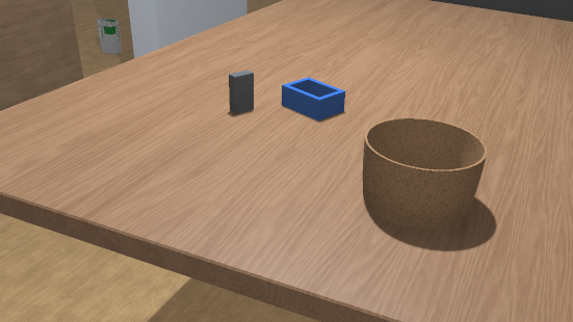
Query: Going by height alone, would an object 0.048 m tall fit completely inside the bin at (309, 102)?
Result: nope
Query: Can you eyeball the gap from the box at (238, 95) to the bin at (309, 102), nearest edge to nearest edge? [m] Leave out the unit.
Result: 0.045
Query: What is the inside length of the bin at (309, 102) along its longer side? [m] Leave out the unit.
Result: 0.061
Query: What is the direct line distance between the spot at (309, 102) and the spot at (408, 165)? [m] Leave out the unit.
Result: 0.295
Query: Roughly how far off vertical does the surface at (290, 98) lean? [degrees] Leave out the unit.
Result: 0
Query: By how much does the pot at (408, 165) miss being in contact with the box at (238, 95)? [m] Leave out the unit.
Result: 0.247
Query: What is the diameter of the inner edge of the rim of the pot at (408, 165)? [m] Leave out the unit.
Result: 0.124
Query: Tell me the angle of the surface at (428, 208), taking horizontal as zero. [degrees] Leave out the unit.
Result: 85
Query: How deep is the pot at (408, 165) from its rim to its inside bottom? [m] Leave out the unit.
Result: 0.067
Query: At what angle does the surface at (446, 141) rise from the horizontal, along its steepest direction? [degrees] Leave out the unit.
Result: 88
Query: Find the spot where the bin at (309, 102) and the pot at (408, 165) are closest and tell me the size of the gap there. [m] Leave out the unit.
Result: 0.169
